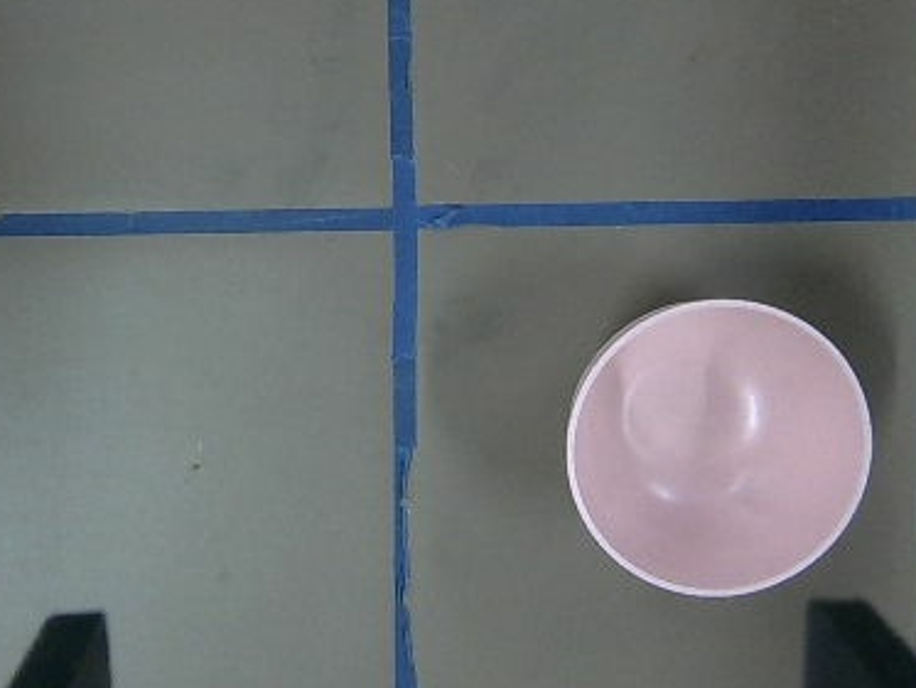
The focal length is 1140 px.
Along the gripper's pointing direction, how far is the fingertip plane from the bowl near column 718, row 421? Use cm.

33.1 centimetres

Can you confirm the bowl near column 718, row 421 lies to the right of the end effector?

yes

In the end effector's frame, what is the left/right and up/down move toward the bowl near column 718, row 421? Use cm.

right: 13.8 centimetres, down: 6.3 centimetres

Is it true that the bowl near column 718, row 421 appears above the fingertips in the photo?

yes

